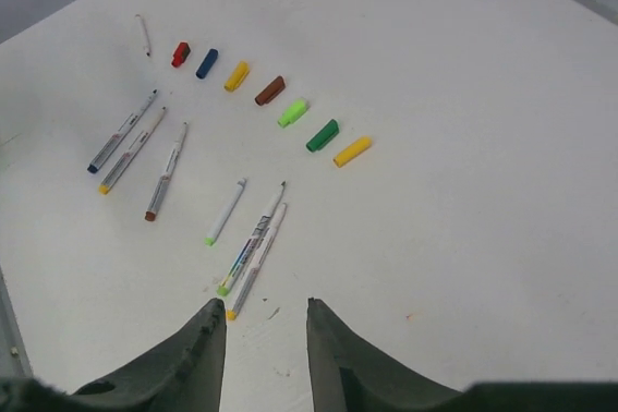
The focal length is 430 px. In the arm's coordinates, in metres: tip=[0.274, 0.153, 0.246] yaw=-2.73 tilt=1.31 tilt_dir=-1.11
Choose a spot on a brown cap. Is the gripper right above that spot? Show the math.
Brown cap: pixel (277, 85)
Going straight down, the gripper lands at: (322, 390)
Gap right in the image ≈ -0.035 m
Gap up in the image ≈ 0.338 m
Image right, in the arm's axes = (cos(yaw), sin(yaw)) = (cos(-2.73), sin(-2.73)) = (-0.916, -0.400)
Image up, in the arm's axes = (-sin(yaw), cos(yaw)) = (0.400, -0.916)
Move = gap right × image right + gap up × image up = -0.035 × (-0.916, -0.400) + 0.338 × (0.400, -0.916) = (0.167, -0.296) m
Target = tip + move = (0.274, 0.153) + (0.167, -0.296) = (0.441, -0.143) m
Distance to move = √(0.167² + (-0.296)²) = 0.340 m
Lined up (within 0.02 m)? 0.340 ≥ 0.02, so no
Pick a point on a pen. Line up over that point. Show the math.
Pen: pixel (161, 189)
Going straight down, the gripper lands at: (322, 390)
Gap right in the image ≈ -0.164 m
Gap up in the image ≈ 0.214 m
Image right, in the arm's axes = (cos(yaw), sin(yaw)) = (cos(-2.73), sin(-2.73)) = (-0.916, -0.400)
Image up, in the arm's axes = (-sin(yaw), cos(yaw)) = (0.400, -0.916)
Move = gap right × image right + gap up × image up = -0.164 × (-0.916, -0.400) + 0.214 × (0.400, -0.916) = (0.236, -0.130) m
Target = tip + move = (0.274, 0.153) + (0.236, -0.130) = (0.510, 0.023) m
Distance to move = √(0.236² + (-0.130)²) = 0.269 m
Already lined up (within 0.02 m)? 0.269 ≥ 0.02, so no
